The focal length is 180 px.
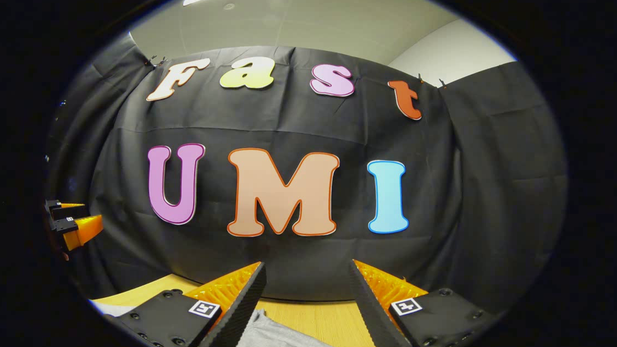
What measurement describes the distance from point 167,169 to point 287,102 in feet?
1.797

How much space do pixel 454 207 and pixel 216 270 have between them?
1.123 meters

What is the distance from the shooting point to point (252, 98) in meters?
0.617

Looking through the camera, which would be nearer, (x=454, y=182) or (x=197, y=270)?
(x=197, y=270)

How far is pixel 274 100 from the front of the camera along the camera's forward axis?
628mm

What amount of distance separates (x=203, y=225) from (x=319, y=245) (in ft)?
1.375

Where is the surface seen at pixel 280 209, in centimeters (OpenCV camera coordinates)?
(-9.4, 13.4, 56.8)

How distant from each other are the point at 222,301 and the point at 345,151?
0.636m

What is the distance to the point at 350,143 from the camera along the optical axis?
0.660 metres

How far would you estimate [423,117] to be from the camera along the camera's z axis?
77.7 centimetres

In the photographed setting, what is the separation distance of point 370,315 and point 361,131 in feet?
2.304

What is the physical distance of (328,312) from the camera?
0.457 meters

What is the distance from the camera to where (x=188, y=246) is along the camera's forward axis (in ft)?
1.608

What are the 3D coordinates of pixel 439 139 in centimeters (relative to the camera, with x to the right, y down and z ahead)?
(70.7, -22.8, 75.4)

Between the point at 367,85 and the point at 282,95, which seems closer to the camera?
the point at 282,95

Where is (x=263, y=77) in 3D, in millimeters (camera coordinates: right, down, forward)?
(-191, -475, 640)

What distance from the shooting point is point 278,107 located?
0.625 metres

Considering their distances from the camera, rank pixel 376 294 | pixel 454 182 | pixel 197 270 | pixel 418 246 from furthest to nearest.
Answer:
pixel 454 182 → pixel 418 246 → pixel 197 270 → pixel 376 294

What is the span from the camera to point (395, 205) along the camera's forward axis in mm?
635

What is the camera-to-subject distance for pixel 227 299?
0.244 feet

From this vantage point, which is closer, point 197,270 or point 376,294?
point 376,294

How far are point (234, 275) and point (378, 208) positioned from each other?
2.016ft

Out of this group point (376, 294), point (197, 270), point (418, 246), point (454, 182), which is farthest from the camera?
point (454, 182)
